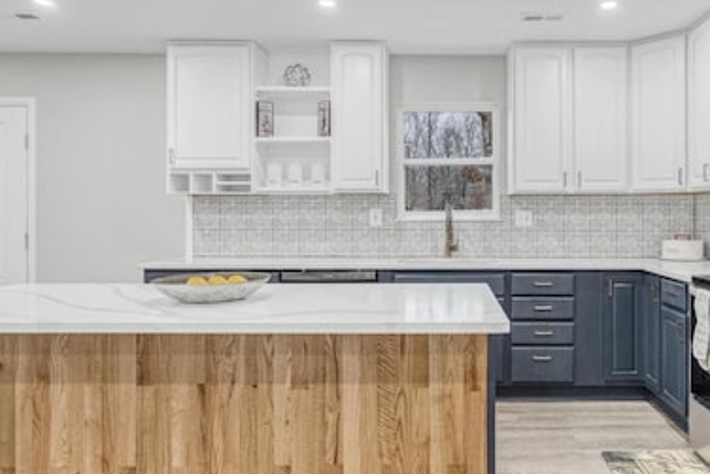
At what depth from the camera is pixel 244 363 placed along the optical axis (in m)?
2.44

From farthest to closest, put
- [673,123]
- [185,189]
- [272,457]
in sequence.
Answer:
[185,189]
[673,123]
[272,457]

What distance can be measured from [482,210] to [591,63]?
1326mm

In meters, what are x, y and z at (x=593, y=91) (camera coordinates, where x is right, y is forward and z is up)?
(1.65, 4.90, 1.01)

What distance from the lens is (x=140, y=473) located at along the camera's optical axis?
8.17 ft

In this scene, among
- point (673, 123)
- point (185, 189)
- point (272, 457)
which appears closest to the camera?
point (272, 457)

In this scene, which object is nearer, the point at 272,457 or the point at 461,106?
the point at 272,457

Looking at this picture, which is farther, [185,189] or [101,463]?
[185,189]

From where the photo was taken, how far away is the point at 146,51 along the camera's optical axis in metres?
5.63

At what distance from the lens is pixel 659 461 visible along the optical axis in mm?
3426

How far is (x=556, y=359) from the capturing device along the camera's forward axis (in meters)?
4.65

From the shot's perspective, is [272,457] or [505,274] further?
[505,274]

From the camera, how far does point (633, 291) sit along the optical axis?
4572mm

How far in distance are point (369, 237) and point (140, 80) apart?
207 cm

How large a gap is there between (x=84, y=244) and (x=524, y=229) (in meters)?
3.30

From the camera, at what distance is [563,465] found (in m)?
3.44

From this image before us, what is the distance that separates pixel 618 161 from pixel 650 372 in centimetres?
146

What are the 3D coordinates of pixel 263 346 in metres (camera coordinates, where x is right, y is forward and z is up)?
(-0.29, 2.43, -0.35)

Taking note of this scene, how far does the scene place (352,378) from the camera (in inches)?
94.2

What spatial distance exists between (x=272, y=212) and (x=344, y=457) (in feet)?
11.1

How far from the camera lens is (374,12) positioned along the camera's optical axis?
14.4ft

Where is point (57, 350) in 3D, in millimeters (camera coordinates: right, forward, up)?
(-934, 2495, -359)

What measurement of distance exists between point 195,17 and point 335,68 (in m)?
0.98
